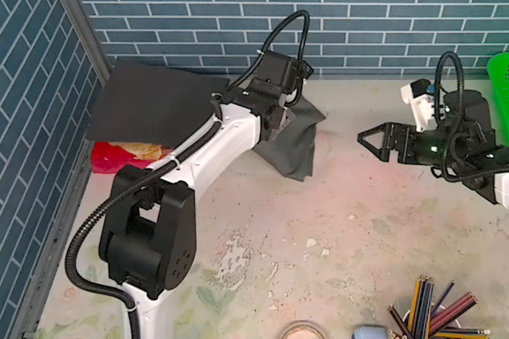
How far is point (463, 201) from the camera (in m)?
1.015
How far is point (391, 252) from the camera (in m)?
0.937
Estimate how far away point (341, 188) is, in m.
1.041
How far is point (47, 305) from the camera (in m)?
0.871
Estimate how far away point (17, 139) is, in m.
0.894
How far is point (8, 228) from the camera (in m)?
0.871
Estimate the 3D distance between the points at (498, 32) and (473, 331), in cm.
73.5
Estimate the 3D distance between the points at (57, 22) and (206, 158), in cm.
69.2
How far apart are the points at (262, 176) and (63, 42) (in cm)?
54.1
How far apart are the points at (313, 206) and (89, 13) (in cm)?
68.6
